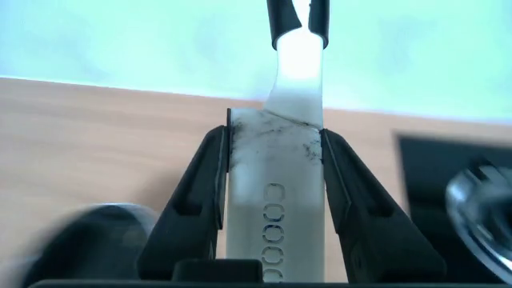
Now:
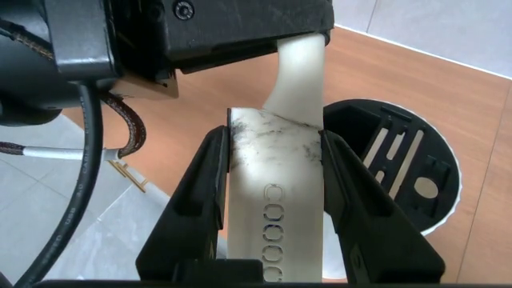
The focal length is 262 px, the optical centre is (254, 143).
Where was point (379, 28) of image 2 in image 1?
[202, 89]
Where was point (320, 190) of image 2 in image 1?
moved
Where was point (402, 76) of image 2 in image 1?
hidden
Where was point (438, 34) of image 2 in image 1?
[246, 85]
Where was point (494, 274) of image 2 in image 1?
out of view
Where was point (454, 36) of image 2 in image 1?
[257, 85]
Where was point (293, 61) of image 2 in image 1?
moved
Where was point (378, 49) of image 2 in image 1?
[210, 105]
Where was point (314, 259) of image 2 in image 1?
moved
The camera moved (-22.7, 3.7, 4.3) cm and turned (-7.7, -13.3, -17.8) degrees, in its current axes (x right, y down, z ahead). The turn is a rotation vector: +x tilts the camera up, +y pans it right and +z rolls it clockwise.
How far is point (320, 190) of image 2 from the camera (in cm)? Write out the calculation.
Match in image 1: it moved, so can't triangulate
Depth by eye: about 11.8 cm
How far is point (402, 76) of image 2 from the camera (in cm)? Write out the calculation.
Match in image 1: hidden, so can't triangulate
Depth by eye: about 61.6 cm
